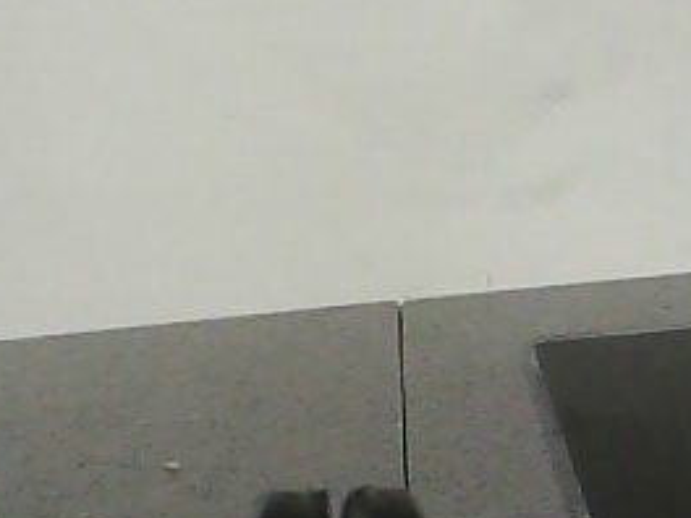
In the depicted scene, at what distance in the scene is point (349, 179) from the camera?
0.665 m

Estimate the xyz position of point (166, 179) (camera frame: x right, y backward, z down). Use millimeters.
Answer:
(-91, -666, -41)

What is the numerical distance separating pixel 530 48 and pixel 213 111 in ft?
0.527

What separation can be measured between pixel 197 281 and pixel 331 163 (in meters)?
0.094

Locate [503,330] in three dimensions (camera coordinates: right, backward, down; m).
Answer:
(0.073, -0.599, 0.033)

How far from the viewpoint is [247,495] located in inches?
18.32

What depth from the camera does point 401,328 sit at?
0.620 metres

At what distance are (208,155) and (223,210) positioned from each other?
3.0 cm

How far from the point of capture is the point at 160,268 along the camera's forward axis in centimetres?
68.0

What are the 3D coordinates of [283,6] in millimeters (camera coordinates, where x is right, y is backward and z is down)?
(-29, -640, -124)

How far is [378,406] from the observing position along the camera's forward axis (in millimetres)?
531

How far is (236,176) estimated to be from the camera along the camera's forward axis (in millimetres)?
665

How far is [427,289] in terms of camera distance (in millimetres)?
676

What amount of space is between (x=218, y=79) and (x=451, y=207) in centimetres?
13.5

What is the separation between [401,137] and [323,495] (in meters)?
0.552

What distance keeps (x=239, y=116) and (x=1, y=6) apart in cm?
12.8

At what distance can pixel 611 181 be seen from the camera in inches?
26.12

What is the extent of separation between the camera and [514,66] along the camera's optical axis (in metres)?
0.647
